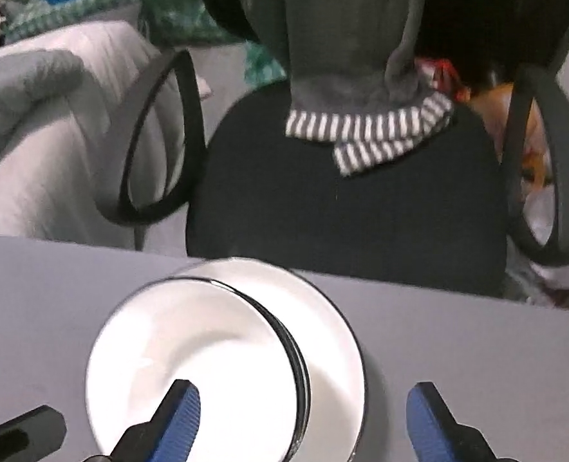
The camera's distance to the spot at pixel 170,245 comes out to 1046 mm.
The vector from the spot at pixel 421,130 to the spot at pixel 195,200 has a length of 337 mm.
The depth of the spot at pixel 527,394 is 223 mm.
Between the spot at pixel 421,130 and the spot at pixel 477,381, the greater distance from the camera belongs to the spot at pixel 421,130.
Measured from the camera, the spot at pixel 238,152 is 590 mm away.
From the viewpoint of this photo, the spot at pixel 195,200 is 572 mm away.
